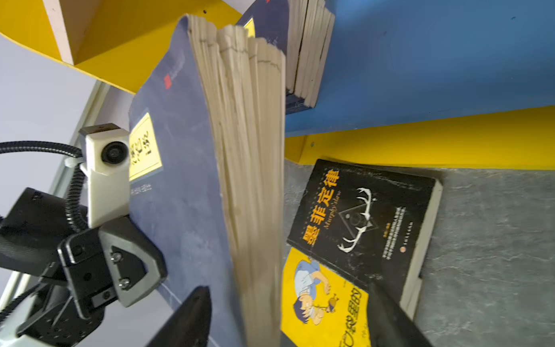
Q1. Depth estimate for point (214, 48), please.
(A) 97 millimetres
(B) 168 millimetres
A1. (A)

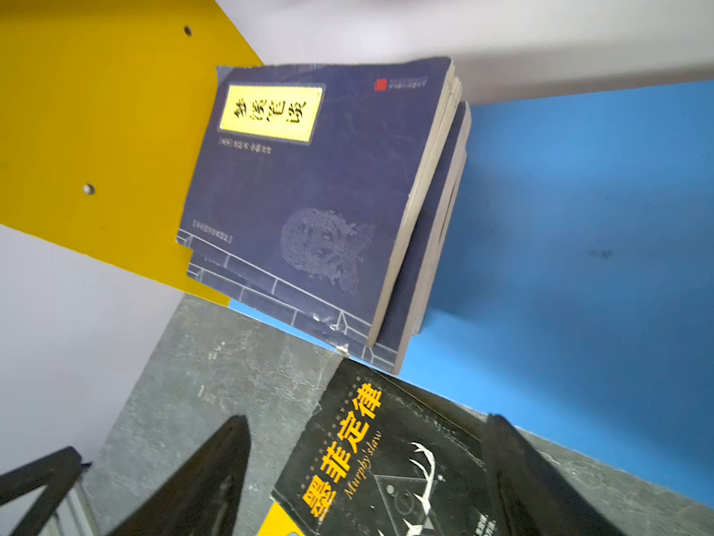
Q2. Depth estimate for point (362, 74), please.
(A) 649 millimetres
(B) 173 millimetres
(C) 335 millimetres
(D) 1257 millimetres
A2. (B)

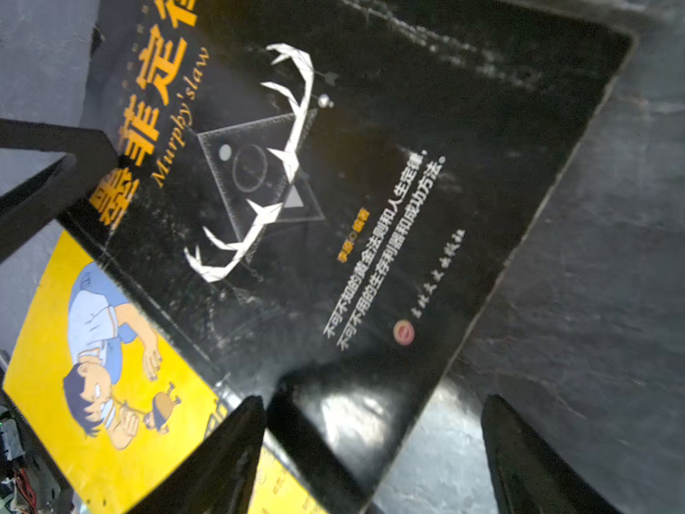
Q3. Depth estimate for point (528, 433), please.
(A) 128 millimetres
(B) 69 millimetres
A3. (B)

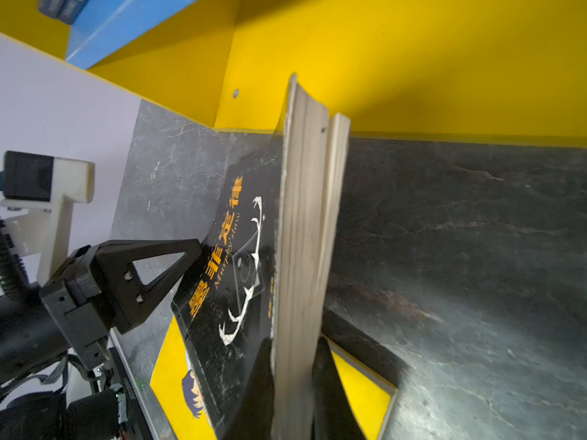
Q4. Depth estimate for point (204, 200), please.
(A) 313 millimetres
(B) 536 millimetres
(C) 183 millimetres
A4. (A)

